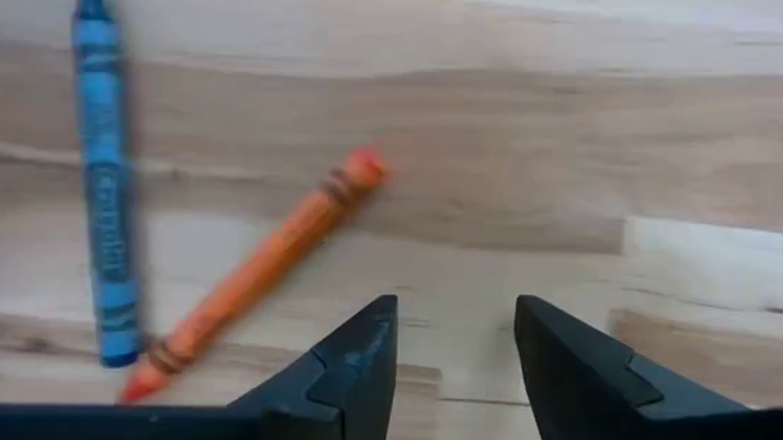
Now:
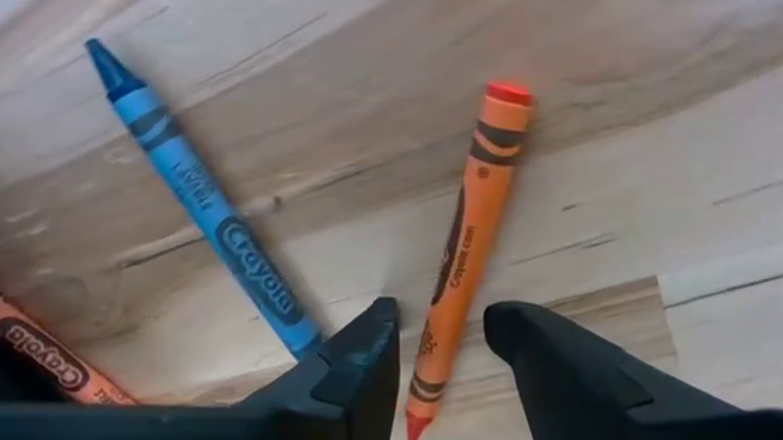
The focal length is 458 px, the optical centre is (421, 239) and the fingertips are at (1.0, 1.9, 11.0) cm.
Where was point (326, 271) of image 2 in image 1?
[173, 248]
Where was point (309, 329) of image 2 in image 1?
[129, 291]
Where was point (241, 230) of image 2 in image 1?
[112, 176]
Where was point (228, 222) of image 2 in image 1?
[106, 164]
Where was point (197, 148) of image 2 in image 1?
[126, 94]
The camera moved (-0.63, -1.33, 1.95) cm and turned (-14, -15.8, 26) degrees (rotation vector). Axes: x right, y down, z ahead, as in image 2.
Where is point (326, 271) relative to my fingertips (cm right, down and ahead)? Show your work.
Same point in image 1: (173, 248)
Lens distortion: small
Corrected for the turn = (173, 248) rotated by (14, 15.8, -26) degrees = (317, 214)
Parallax in y = 214 - 271 = -57 px
Pixels from centre = 214 - 239 = -25 px
Depth = (focal length × move down - pixels from centre × move ahead) / parallax = (458 × (-1.33) - (-25) × 1.95) / (-57) = (-609.14 - (-48.75)) / (-57) = -560.39 / (-57) = 9.8 cm
Right of the camera = (x - centre x) × depth / focal length = (326 - 421) × 9.8 / 458 = -2.0 cm
Down from the camera = (y - centre y) × depth / focal length = (271 - 239) × 9.8 / 458 = 0.7 cm
Offset = (right, down, depth) - fingertips = (-2.0, 0.7, 9.8) - (1.0, 1.9, 11.0) = (-3.0, -1.2, -1.2) cm
Between the fingers? maybe
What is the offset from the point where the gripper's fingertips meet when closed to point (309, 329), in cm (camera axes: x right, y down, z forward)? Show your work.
Same point in image 1: (129, 291)
Lens distortion: small
Corrected for the turn = (129, 291) rotated by (14, 15.8, -26) degrees = (305, 263)
Parallax in y = 263 - 329 = -66 px
Pixels from centre = 263 - 239 = 24 px
Depth = (focal length × move down - pixels from centre × move ahead) / parallax = (458 × (-1.33) - 24 × 1.95) / (-66) = (-609.14 - 46.8) / (-66) = -655.94 / (-66) = 9.9 cm
Right of the camera = (x - centre x) × depth / focal length = (309 - 421) × 9.9 / 458 = -2.4 cm
Down from the camera = (y - centre y) × depth / focal length = (329 - 239) × 9.9 / 458 = 1.9 cm
Offset = (right, down, depth) - fingertips = (-2.4, 1.9, 9.9) - (1.0, 1.9, 11.0) = (-3.4, 0.0, -1.1) cm
Between the fingers? maybe
